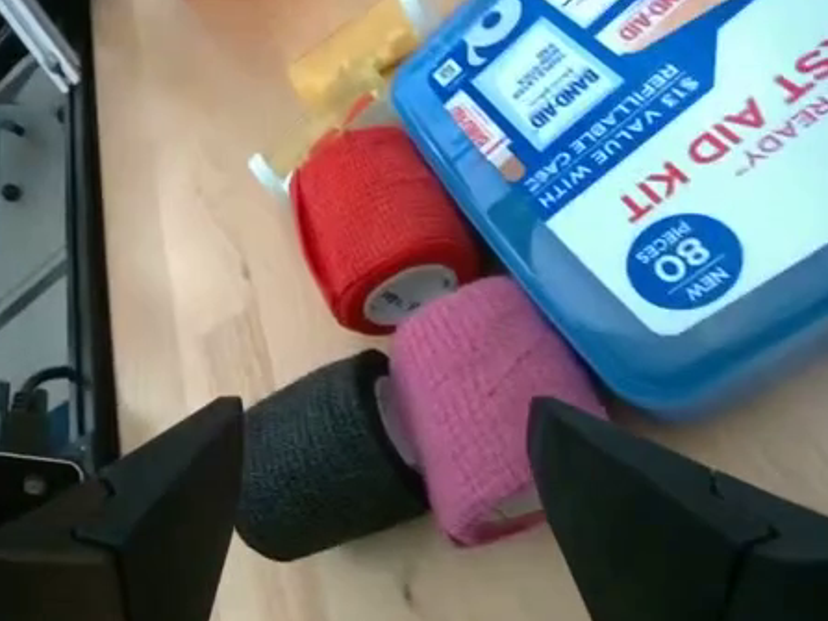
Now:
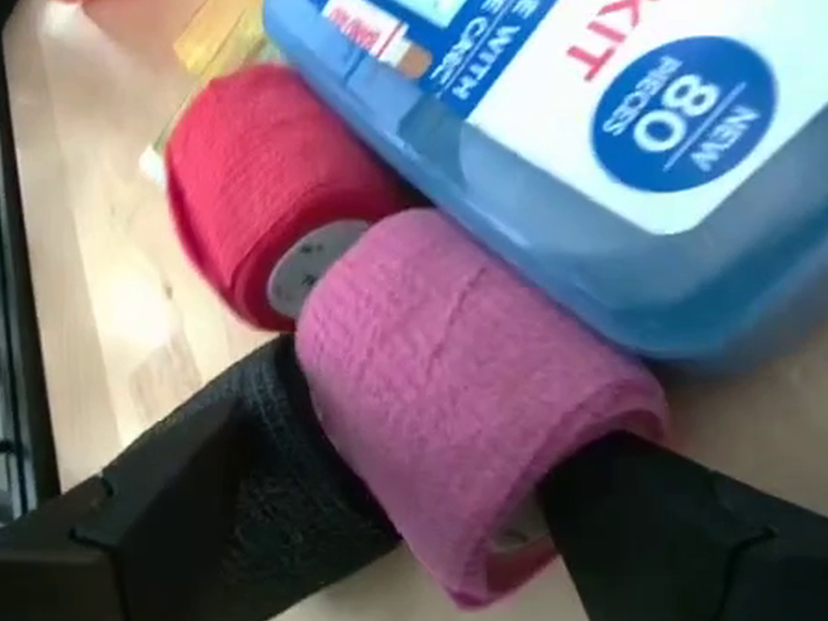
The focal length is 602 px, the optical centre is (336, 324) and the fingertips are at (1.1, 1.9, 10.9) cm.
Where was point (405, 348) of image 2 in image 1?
[470, 382]
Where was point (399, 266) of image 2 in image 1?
[481, 323]
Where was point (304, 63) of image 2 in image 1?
[422, 138]
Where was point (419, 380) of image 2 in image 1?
[473, 407]
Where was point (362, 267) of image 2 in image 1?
[456, 315]
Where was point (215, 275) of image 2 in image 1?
[329, 285]
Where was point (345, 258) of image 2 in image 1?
[444, 303]
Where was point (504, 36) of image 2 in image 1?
[581, 172]
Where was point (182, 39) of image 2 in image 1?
[296, 66]
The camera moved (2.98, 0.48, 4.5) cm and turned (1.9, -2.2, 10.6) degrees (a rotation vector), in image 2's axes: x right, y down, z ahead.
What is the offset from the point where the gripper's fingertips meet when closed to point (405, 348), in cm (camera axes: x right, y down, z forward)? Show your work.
Match in image 1: (470, 382)
Lens distortion: small
Corrected for the turn = (470, 382) rotated by (-1.9, 2.2, -10.6) degrees = (505, 375)
Disparity in x = 505 − 405 = 100 px
Pixels from centre = 505 − 336 = 169 px
Depth = (focal length × move right − pixels from centre × move ahead) / disparity = (602 × 2.98 − 169 × 4.5) / 100 = (1793.96 − 760.5) / 100 = 1033.46 / 100 = 10.3 cm
Right of the camera = (x − centre x) × depth / focal length = (405 − 336) × 10.3 / 602 = 1.2 cm
Down from the camera = (y − centre y) × depth / focal length = (348 − 324) × 10.3 / 602 = 0.4 cm
Offset = (right, down, depth) − fingertips = (1.2, 0.4, 10.3) − (1.1, 1.9, 10.9) = (0.1, -1.5, -0.6) cm
Is that point where the fingertips would close? maybe
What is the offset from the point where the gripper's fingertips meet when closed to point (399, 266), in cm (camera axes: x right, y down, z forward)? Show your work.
Match in image 1: (481, 323)
Lens distortion: small
Corrected for the turn = (481, 323) rotated by (-1.9, 2.2, -10.6) degrees = (505, 314)
Disparity in x = 505 − 399 = 106 px
Pixels from centre = 505 − 336 = 169 px
Depth = (focal length × move right − pixels from centre × move ahead) / disparity = (602 × 2.98 − 169 × 4.5) / 106 = (1793.96 − 760.5) / 106 = 1033.46 / 106 = 9.7 cm
Right of the camera = (x − centre x) × depth / focal length = (399 − 336) × 9.7 / 602 = 1.0 cm
Down from the camera = (y − centre y) × depth / focal length = (266 − 324) × 9.7 / 602 = -0.9 cm
Offset = (right, down, depth) − fingertips = (1.0, -0.9, 9.7) − (1.1, 1.9, 10.9) = (-0.1, -2.8, -1.2) cm
Is that point where the fingertips would close? no
